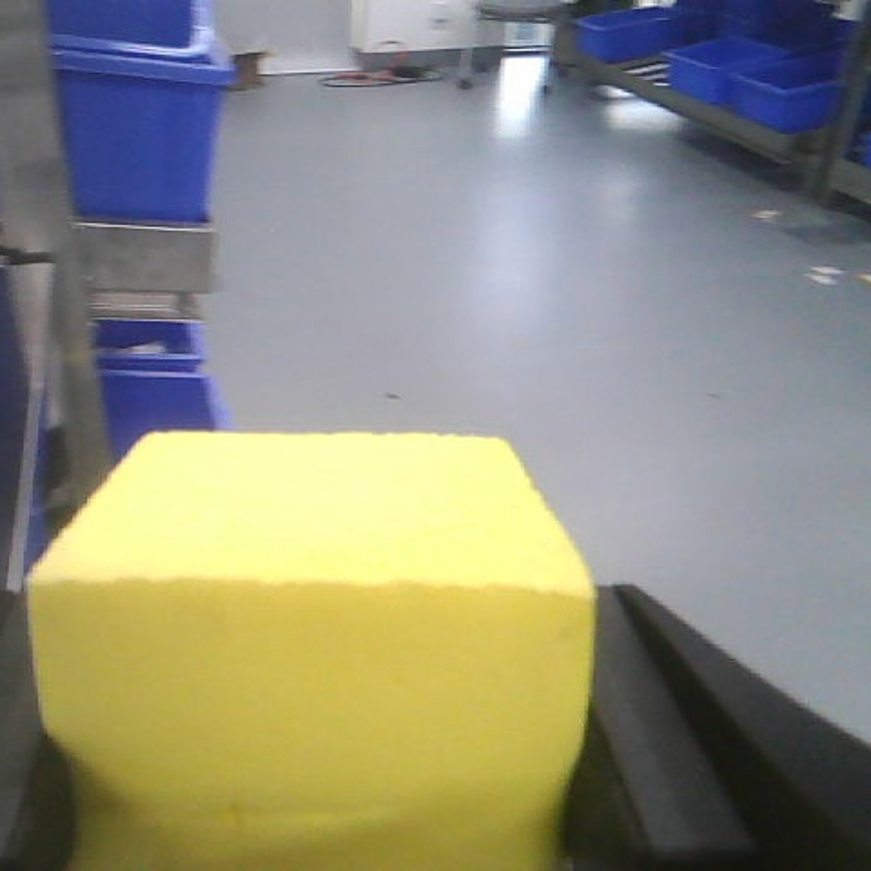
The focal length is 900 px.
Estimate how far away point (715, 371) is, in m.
2.013
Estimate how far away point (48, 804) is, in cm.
8.2
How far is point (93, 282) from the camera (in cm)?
83.3
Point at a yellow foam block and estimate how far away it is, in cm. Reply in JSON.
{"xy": [311, 626], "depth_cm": 8.0}
